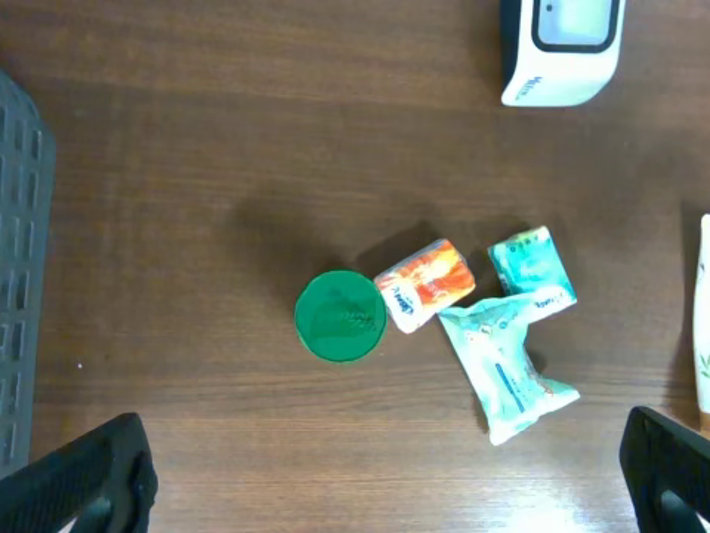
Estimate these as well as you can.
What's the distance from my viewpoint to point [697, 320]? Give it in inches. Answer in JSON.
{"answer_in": 17.1}

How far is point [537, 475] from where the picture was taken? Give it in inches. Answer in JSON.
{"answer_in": 16.9}

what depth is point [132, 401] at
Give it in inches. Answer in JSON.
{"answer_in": 16.2}

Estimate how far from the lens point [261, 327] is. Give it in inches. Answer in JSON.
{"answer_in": 16.6}

